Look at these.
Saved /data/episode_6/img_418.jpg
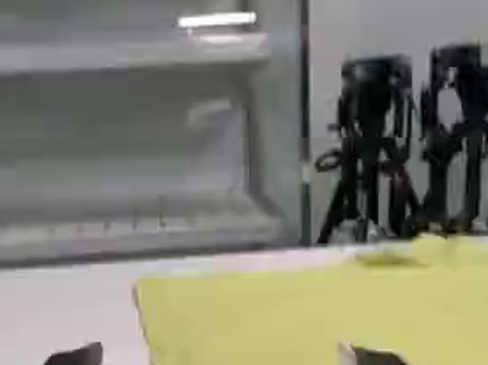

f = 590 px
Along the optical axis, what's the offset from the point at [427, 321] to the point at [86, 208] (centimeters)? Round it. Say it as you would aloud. eighty-six centimetres
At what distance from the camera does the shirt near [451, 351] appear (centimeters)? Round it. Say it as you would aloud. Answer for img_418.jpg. forty-six centimetres
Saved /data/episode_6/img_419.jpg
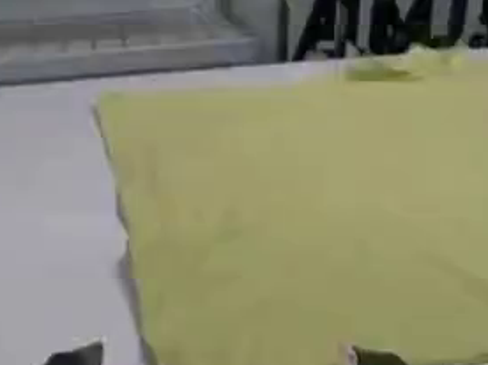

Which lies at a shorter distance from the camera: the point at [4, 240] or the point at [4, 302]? the point at [4, 302]
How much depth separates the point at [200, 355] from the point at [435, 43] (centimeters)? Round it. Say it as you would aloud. one hundred twelve centimetres
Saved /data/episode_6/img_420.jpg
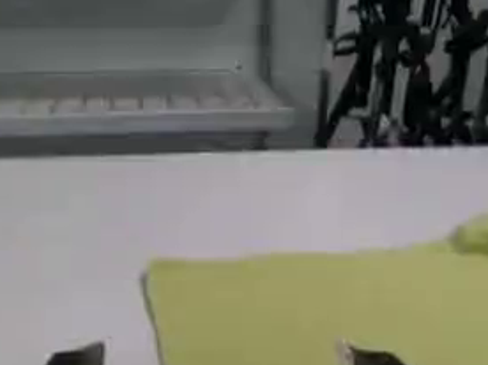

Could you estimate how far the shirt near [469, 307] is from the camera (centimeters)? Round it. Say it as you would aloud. forty-two centimetres
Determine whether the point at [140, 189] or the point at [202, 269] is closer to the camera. the point at [202, 269]
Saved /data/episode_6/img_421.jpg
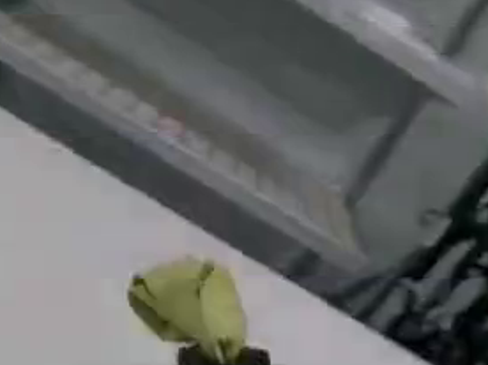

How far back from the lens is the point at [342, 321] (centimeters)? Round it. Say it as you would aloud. sixty-eight centimetres
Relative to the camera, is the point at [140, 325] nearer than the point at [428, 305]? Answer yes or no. yes
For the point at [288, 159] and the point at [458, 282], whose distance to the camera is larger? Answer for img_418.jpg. the point at [288, 159]
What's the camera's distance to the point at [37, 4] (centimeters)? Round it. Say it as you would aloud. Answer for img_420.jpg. one hundred thirty-six centimetres
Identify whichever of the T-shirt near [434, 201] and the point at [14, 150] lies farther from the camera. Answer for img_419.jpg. the point at [14, 150]
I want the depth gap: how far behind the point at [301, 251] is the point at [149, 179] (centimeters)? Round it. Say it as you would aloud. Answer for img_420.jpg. fourteen centimetres
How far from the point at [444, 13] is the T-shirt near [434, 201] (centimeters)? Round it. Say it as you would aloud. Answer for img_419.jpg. one hundred eleven centimetres
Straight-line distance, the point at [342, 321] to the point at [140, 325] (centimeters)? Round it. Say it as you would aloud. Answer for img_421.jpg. thirty-one centimetres
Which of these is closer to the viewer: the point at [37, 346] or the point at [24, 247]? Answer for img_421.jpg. the point at [37, 346]
